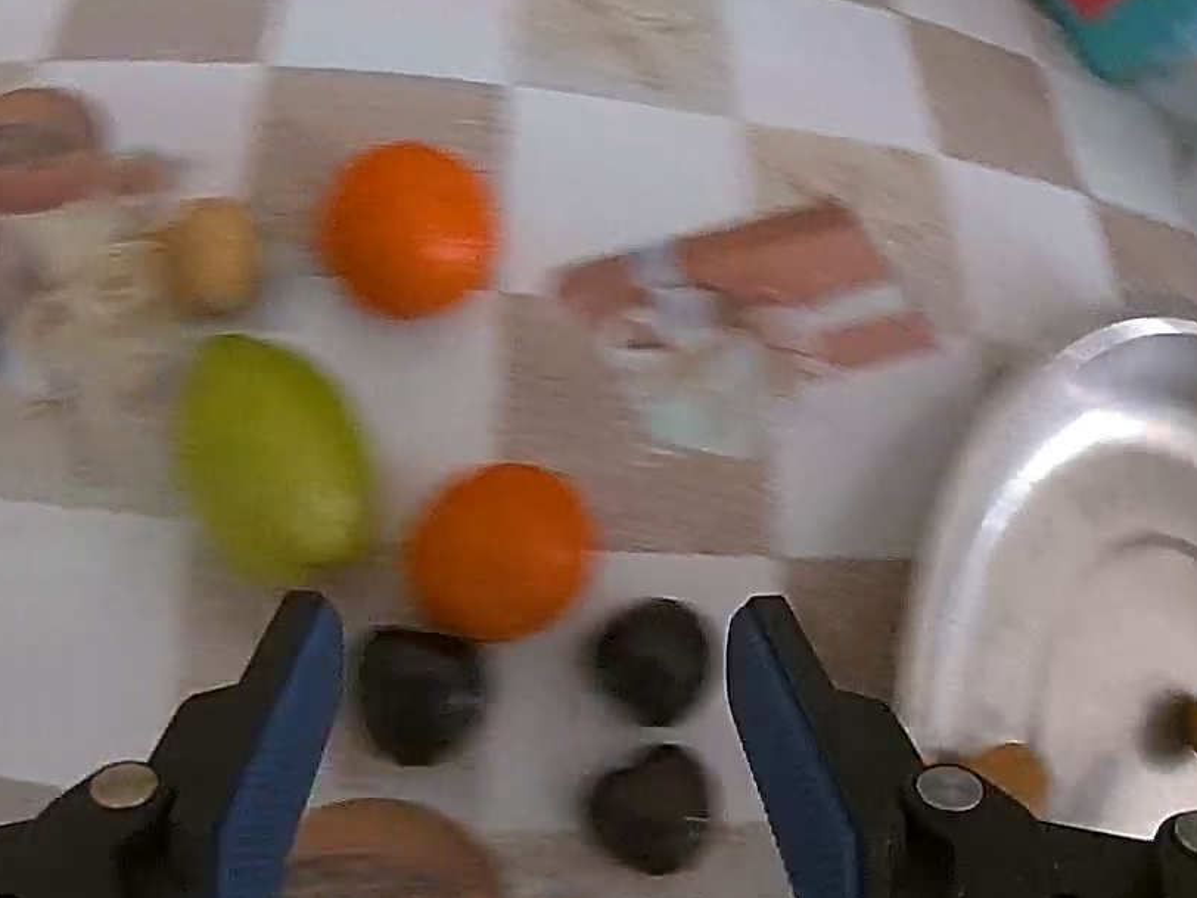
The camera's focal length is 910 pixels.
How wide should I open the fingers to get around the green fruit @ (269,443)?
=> 3.5 centimeters.
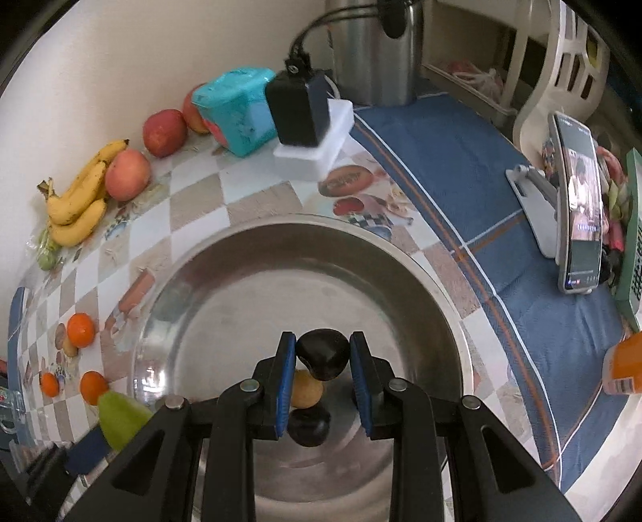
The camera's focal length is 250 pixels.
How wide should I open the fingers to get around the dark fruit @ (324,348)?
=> 2.4 centimeters.
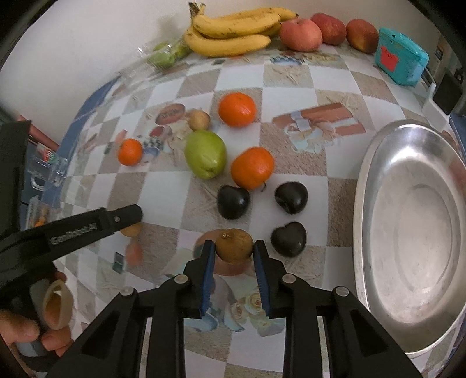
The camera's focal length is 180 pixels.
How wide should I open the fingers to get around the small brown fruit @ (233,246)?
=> 2.4 centimeters.
